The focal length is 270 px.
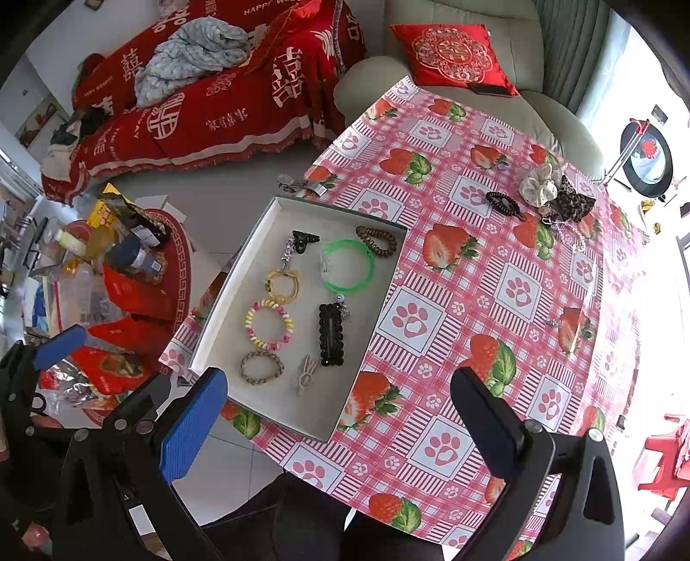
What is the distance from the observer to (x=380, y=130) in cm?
46.2

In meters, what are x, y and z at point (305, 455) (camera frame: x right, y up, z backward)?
(-0.041, -0.208, -0.296)

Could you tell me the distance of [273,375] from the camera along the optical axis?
329 millimetres

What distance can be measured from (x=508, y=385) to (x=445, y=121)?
53.3 cm

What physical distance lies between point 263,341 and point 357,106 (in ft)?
2.319

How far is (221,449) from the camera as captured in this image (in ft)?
2.682

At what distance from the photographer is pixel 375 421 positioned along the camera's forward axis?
304mm

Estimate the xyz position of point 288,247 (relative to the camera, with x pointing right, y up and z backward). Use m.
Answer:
(-0.072, 0.068, -0.378)

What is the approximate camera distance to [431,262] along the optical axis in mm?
361

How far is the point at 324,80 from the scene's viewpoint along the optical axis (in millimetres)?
726

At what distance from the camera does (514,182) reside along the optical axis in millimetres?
391

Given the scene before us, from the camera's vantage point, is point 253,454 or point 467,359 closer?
point 467,359

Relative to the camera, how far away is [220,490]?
76.3 cm

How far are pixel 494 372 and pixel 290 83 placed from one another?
3.475ft

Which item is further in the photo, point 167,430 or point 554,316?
point 554,316

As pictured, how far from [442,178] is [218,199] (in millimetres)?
1095

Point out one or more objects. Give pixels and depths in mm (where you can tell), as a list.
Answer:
- scrunchies [554,194]: 332 mm
- pastel bead bracelet [269,324]
- strawberry tablecloth [495,302]: 330 mm
- green bangle [348,266]
- black hair clip [331,334]: 334 mm

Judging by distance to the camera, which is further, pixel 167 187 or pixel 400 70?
pixel 167 187
